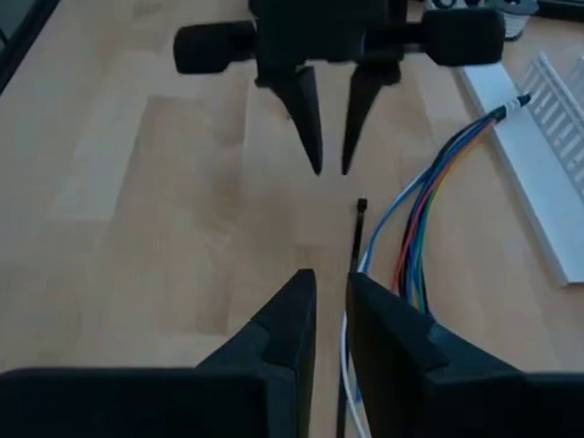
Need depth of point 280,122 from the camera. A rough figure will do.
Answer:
35 cm
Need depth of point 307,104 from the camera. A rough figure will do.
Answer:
25 cm
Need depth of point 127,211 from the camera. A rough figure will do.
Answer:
28 cm
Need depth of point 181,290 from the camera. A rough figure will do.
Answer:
25 cm
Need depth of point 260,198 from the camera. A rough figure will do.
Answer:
30 cm
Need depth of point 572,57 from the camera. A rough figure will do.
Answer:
47 cm
